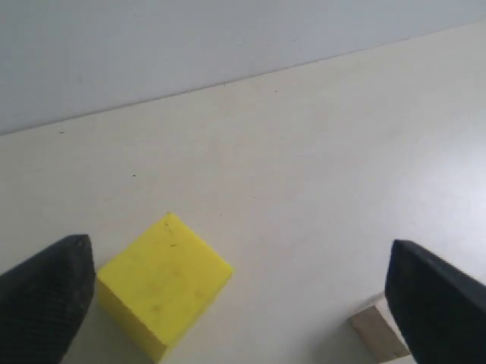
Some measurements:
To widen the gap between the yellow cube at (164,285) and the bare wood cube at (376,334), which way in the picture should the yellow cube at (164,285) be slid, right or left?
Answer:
Left.
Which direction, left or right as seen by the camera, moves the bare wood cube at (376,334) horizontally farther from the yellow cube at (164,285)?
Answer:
Right.
